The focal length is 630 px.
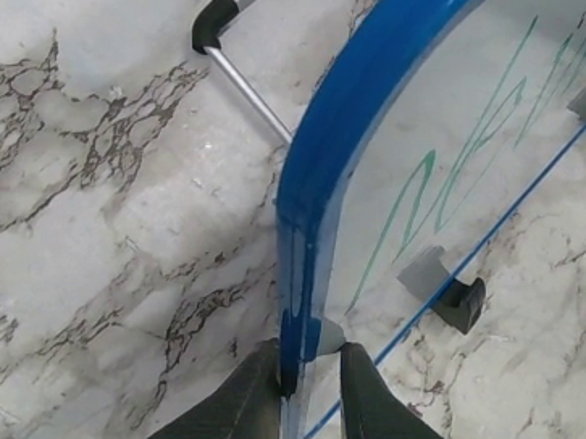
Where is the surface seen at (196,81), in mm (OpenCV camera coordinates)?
(-39, -55, 264)

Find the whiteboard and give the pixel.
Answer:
(528,108)

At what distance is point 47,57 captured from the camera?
24.6 centimetres

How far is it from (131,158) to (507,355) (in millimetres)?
191

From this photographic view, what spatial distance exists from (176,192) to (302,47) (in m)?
0.086

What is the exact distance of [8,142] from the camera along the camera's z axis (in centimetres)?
23.6

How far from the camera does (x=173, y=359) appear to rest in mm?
240

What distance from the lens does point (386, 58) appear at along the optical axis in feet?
0.189

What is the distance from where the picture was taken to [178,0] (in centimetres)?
26.8

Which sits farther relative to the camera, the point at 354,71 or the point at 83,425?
the point at 83,425

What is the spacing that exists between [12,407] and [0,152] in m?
0.090

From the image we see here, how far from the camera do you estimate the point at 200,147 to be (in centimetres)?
25.9

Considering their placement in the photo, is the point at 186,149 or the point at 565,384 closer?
the point at 186,149

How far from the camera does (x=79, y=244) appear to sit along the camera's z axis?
0.777ft

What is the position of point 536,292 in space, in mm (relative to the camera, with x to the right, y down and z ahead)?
(121, 36, 304)

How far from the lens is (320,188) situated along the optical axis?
0.214 ft

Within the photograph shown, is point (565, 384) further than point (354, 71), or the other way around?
point (565, 384)
